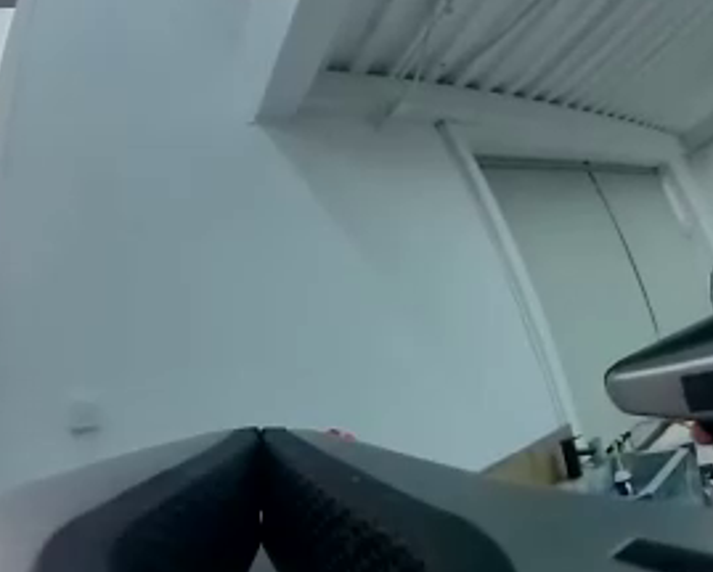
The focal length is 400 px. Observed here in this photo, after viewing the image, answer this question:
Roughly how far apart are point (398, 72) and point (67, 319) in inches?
81.73

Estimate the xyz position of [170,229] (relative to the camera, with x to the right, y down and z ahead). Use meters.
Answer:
(-0.674, -0.203, 1.347)

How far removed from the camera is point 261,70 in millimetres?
1567

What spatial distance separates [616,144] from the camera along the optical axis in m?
3.522

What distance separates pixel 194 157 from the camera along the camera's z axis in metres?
1.494

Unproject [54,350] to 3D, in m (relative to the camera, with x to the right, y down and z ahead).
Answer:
(-0.923, 0.233, 1.024)

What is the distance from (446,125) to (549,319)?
132.3 cm

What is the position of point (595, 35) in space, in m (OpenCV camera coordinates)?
(1.716, -1.616, 2.359)

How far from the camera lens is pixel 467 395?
5.742ft

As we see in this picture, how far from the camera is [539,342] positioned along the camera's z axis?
2.078 metres

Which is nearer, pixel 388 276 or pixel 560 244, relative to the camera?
pixel 388 276

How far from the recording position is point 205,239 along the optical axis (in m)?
1.399

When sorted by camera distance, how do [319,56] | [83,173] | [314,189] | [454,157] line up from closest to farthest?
[83,173] < [319,56] < [314,189] < [454,157]

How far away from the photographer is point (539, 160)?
3.144 meters

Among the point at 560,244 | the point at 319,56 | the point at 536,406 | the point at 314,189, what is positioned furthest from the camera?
the point at 560,244

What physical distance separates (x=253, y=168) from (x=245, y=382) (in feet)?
2.928

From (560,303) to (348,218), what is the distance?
64.10 inches

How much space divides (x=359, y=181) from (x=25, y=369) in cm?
157.8

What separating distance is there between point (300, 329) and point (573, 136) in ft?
9.590

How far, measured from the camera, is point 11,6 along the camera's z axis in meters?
1.588

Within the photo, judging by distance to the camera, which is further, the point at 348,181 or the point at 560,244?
the point at 560,244

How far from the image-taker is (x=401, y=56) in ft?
6.692

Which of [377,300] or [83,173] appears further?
[377,300]
